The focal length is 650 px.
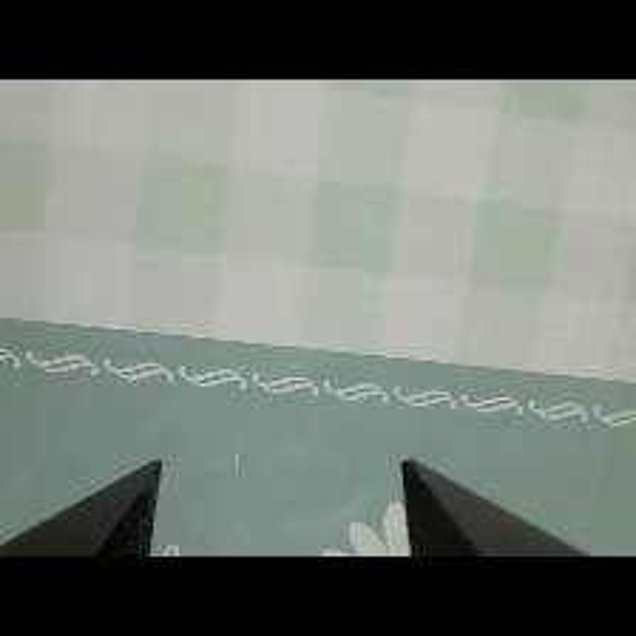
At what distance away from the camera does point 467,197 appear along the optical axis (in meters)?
0.33

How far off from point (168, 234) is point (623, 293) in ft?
0.79

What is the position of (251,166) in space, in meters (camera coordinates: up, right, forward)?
(0.090, -0.012, 0.314)

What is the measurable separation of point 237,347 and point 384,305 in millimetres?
79

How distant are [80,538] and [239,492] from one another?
212 millimetres

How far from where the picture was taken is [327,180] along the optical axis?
0.32m

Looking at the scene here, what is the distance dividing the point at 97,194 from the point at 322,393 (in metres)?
0.15

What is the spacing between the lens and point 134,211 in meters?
0.31

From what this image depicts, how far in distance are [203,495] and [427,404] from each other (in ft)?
0.42

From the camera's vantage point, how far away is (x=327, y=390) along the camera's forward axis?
340 mm

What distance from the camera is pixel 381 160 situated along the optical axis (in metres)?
0.32

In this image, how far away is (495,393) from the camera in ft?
1.15

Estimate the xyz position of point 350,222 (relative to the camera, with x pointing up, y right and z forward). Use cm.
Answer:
(6.5, 3.7, 32.4)

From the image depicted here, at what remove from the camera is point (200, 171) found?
31.2cm

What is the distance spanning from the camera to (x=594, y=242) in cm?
34.0

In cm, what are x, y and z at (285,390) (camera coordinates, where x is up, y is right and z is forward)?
(-1.9, 0.5, 33.8)

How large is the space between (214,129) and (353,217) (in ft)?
0.26

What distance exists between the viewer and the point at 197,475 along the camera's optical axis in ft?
1.12
